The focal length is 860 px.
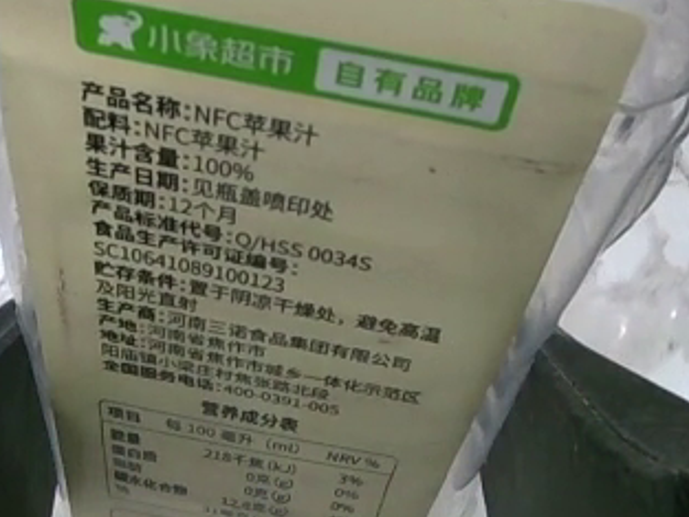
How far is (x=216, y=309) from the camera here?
0.09 metres

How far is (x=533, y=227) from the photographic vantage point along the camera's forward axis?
0.253ft

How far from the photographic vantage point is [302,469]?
11.3 centimetres

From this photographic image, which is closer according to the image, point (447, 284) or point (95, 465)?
point (447, 284)

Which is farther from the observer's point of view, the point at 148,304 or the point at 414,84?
the point at 148,304

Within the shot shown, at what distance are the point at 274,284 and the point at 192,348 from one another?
1.6cm

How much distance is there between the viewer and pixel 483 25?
0.06 meters

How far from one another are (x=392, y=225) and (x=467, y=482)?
0.169ft

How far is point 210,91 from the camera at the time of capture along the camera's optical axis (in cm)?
6.9

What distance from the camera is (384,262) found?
0.08 m

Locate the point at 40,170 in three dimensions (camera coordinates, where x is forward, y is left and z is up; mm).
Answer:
(78, 28, 8)

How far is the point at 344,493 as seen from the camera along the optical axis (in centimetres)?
11.7

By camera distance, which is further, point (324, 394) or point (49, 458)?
point (49, 458)

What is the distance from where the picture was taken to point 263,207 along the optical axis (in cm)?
7.8

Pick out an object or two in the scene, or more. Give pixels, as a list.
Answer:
- clear bottle (329, 201)

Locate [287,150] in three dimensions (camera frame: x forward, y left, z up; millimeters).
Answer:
(73, 5, 9)

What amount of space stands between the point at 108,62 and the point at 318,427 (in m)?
0.05
